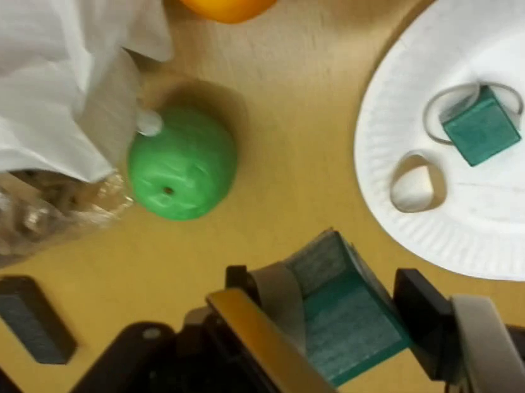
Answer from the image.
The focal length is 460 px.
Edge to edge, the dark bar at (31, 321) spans 6 cm.
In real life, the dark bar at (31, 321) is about 14 cm long.
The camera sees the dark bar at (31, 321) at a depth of 56 cm.
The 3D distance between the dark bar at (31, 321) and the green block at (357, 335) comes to 50 cm.
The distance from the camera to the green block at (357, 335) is 15 cm.
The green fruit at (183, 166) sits 32 cm from the camera.
